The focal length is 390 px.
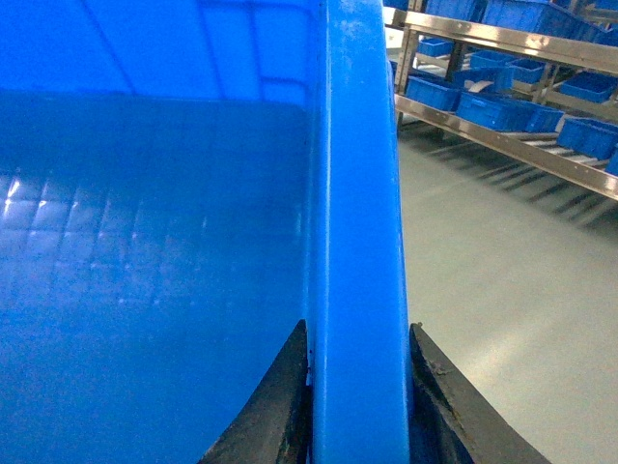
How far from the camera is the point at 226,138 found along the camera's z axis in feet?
0.88

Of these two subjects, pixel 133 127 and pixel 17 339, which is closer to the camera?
pixel 17 339

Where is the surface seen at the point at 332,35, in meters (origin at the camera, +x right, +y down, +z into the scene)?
(0.004, -0.053, 0.099)

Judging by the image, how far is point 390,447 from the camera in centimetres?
6.5

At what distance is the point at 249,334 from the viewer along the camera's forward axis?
21.9 centimetres

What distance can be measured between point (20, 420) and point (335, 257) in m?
0.22

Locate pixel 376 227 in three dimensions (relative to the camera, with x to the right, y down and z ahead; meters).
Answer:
(0.012, -0.003, 0.078)

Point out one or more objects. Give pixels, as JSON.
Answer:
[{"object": "metal rack", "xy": [514, 146]}]

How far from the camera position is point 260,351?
21.7cm

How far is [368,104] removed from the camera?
0.09m

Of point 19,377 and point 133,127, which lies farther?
point 133,127

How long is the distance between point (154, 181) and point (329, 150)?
0.668 ft

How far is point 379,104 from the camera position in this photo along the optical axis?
8.9 cm

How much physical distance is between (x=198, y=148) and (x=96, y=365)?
0.486 feet

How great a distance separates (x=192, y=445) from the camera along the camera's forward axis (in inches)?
7.71

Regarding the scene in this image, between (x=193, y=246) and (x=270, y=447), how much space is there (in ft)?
0.63

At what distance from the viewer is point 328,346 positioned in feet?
0.23

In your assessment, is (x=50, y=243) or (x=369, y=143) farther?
(x=50, y=243)
